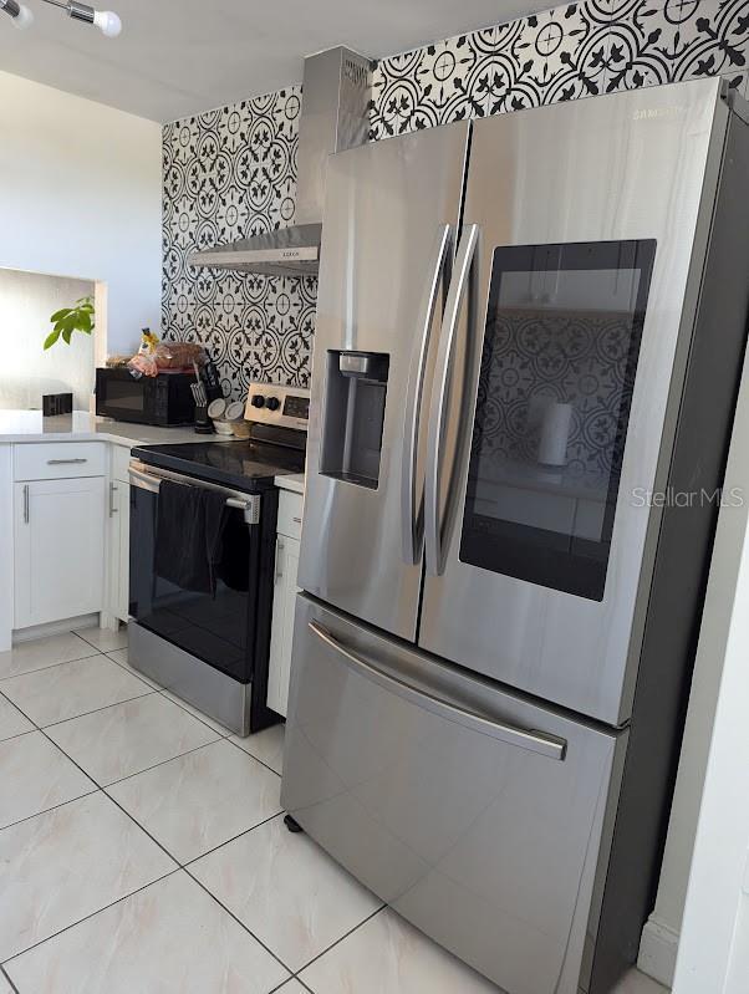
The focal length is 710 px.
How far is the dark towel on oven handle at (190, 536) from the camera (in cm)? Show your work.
Endpoints: (194, 485), (182, 589)
True size ≈ 36.1 cm
Size in pixels = √((194 - 182)² + (589 - 485)²) = 105 px
Depth = focal length · true size / size in pixels = 710 · 36.1 / 105 = 244.1 cm
